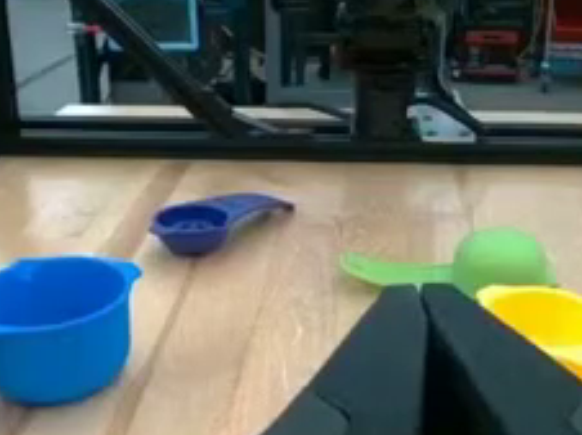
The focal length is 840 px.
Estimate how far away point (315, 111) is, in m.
0.847
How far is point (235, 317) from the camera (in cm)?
48.7
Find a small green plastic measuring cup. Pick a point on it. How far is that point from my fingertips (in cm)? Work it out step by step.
Where the fingertips would meet: pixel (415, 318), depth: about 10.9 cm
Small green plastic measuring cup: pixel (498, 256), depth: about 50.4 cm
Forward = object depth - fingertip depth = 50.4 - 10.9 = 39.5 cm
Right of the fingertips: about 8.9 cm
Down from the fingertips: about 3.0 cm
Total distance = sqrt(forward^2 + right^2 + down^2) = sqrt(39.5^2 + 8.9^2 + 3.0^2) = 40.6 cm
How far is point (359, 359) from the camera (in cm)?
8.1
